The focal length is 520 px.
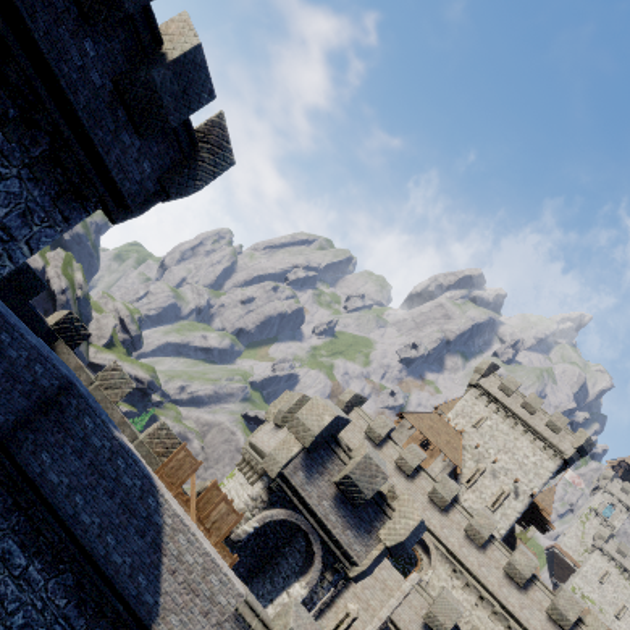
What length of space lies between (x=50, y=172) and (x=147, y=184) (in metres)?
2.12

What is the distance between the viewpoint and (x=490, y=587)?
122ft

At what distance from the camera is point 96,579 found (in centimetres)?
1554

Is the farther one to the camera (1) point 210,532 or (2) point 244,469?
(2) point 244,469

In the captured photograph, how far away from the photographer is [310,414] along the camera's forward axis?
72.5ft

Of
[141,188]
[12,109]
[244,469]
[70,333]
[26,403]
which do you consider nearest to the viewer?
[12,109]

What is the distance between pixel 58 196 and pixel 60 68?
2.93 meters

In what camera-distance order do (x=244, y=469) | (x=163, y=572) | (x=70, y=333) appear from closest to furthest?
1. (x=163, y=572)
2. (x=70, y=333)
3. (x=244, y=469)

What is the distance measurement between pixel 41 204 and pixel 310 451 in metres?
15.1

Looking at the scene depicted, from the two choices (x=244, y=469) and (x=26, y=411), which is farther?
(x=244, y=469)

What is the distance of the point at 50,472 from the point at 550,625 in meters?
33.5

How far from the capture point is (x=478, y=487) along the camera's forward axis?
52099 millimetres

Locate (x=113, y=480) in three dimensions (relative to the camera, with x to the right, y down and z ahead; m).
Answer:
(-6.16, 4.89, 15.80)

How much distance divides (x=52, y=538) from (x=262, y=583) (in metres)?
11.3

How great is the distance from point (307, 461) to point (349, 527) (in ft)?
9.97

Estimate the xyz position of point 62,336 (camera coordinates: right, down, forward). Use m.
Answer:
(-9.85, 0.77, 19.33)

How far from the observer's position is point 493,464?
52.9m

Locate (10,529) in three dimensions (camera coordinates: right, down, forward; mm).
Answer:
(-9051, 6209, 15294)

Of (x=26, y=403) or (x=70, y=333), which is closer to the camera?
(x=26, y=403)

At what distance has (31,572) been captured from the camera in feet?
50.5

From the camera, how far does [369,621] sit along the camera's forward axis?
1318 inches

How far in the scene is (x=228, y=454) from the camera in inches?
3228

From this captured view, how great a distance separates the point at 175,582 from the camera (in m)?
16.1
